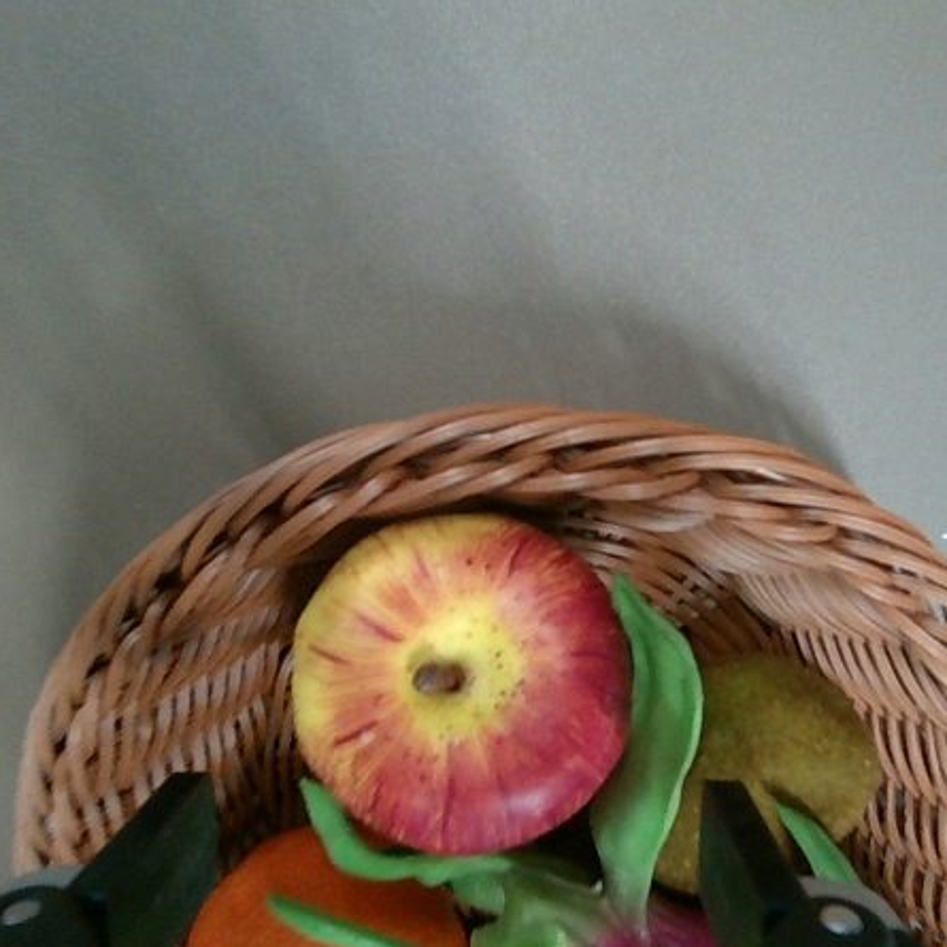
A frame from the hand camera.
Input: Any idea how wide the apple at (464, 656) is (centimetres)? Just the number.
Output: 6.6
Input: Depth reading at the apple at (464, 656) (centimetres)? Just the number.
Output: 15.8
